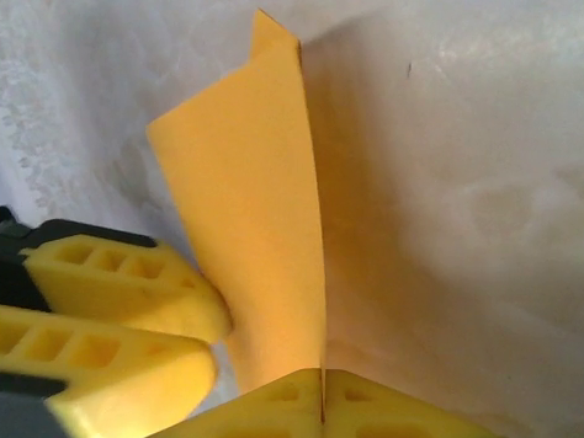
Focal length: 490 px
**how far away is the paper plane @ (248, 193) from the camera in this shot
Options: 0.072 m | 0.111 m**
0.111 m

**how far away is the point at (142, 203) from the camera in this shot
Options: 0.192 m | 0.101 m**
0.192 m

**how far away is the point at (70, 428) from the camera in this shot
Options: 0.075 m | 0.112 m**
0.112 m

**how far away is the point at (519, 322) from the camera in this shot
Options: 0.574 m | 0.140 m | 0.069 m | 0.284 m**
0.069 m

